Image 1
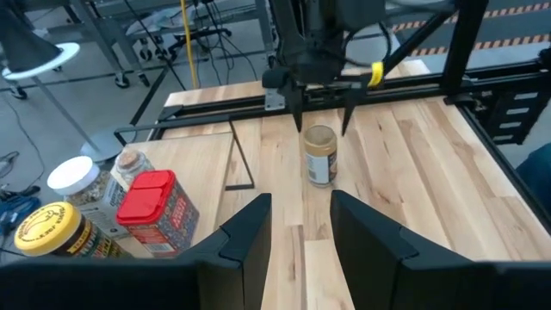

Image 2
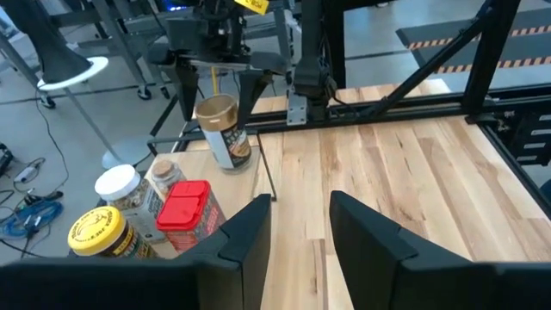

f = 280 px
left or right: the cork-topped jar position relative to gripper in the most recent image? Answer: left
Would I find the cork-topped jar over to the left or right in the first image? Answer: left
